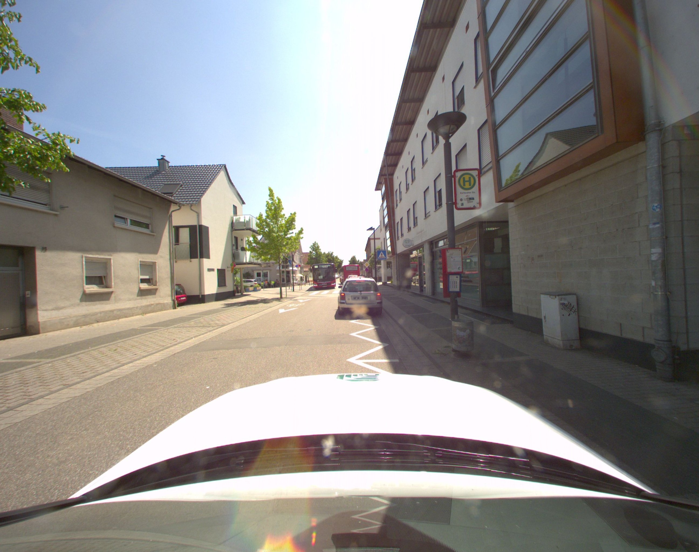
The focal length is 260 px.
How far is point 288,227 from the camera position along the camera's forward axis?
1968 cm

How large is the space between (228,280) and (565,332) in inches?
869

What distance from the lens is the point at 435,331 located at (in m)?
6.63

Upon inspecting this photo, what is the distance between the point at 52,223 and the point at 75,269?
1.67 meters

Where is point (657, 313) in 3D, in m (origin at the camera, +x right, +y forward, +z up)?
(3.87, 3.35, -0.49)

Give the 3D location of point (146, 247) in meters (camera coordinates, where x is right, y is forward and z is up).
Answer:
(-10.30, 12.94, 1.30)

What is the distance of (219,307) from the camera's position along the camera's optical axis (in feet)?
50.9

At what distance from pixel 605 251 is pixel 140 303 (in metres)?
16.5

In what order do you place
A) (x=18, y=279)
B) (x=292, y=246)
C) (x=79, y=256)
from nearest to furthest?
(x=18, y=279)
(x=79, y=256)
(x=292, y=246)

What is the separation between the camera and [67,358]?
5727 mm

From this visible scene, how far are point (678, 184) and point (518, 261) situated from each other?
315 cm

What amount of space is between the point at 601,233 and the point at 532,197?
1.86 meters

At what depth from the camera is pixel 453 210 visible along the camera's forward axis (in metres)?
4.79

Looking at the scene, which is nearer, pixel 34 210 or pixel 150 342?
pixel 150 342

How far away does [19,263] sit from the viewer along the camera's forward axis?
27.0ft

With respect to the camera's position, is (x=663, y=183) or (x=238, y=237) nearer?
(x=663, y=183)

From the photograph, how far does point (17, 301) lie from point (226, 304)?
9.03 m

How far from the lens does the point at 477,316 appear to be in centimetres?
821

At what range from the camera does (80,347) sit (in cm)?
678

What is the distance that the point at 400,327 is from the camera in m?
7.55

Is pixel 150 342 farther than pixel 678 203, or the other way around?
pixel 150 342

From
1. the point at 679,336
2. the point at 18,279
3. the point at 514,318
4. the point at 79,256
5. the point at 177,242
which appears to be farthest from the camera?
the point at 177,242

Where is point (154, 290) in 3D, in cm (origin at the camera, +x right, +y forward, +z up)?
(-1022, 1339, -81)
